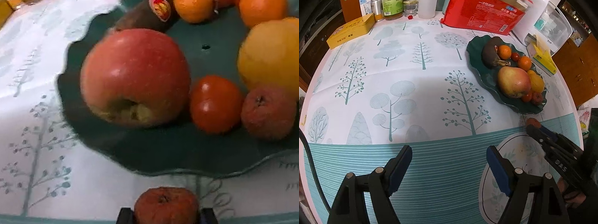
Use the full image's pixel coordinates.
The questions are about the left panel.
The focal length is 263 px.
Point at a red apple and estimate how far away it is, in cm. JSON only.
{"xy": [137, 77], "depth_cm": 13.1}
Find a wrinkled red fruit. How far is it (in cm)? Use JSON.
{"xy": [268, 112], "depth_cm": 12.5}
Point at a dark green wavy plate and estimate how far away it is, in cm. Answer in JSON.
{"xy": [121, 147], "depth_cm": 15.6}
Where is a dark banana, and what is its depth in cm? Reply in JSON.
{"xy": [151, 10], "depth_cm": 21.3}
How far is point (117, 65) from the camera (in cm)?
13.2
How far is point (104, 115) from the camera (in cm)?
15.0
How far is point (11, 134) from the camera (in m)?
0.22
